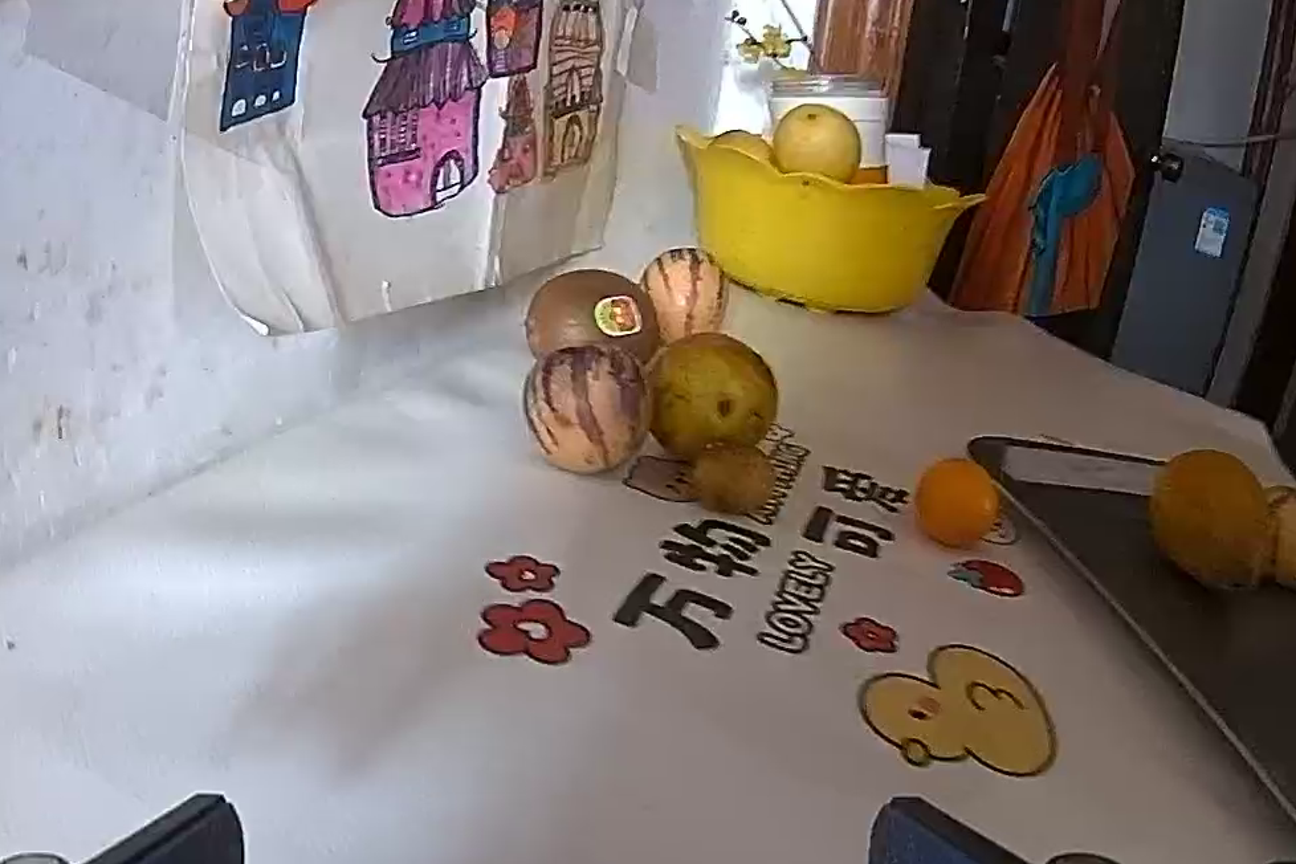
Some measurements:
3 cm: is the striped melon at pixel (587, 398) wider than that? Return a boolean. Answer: True
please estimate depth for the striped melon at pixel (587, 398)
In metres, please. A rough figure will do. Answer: ~0.34 m.
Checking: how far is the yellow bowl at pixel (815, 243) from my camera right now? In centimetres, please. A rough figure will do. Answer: ~59 cm.
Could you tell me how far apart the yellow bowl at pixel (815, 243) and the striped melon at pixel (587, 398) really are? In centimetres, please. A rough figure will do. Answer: ~33 cm.
